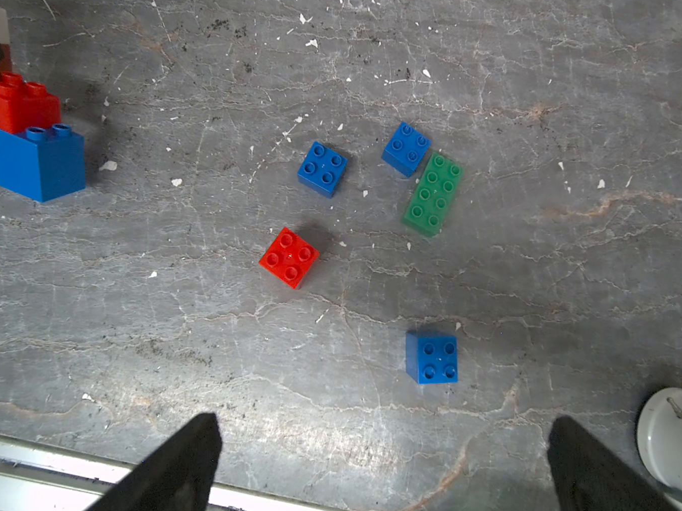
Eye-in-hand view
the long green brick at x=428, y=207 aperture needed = 3.3 cm.
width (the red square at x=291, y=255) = 3.2 cm.
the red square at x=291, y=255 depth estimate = 25.0 cm.
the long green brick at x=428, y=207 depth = 29.4 cm.
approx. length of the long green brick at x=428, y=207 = 6.8 cm.
